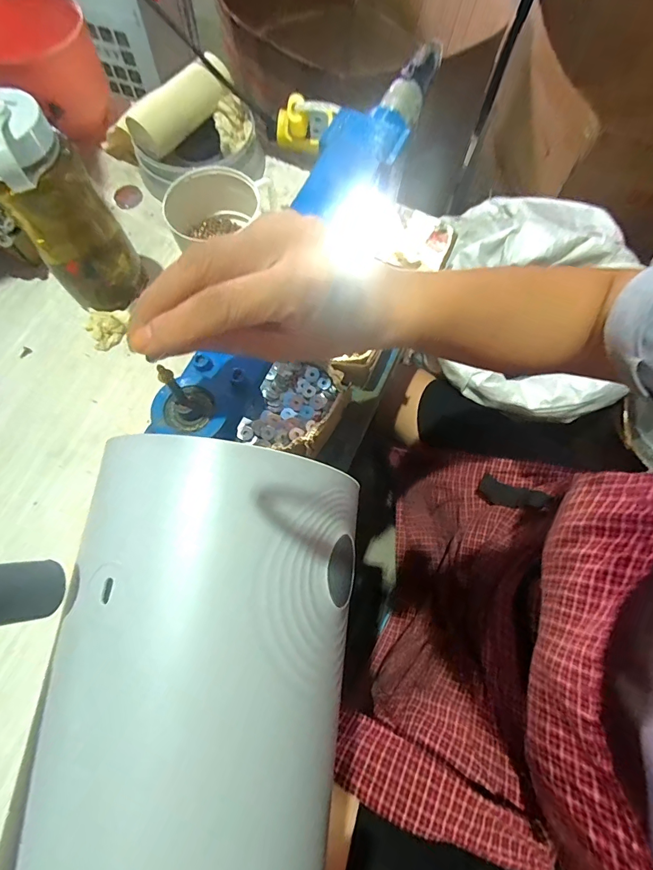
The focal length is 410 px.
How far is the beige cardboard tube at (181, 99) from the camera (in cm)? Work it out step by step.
Endpoints: (135, 144), (223, 63)
Physical size ≈ 15.1 cm
Size in the image = sqrt((223 - 135)^2 + (144 - 63)^2) = 120 px
Distance = focal length * physical size / size in the image = 410 * 15.1 / 120 = 51.6 cm
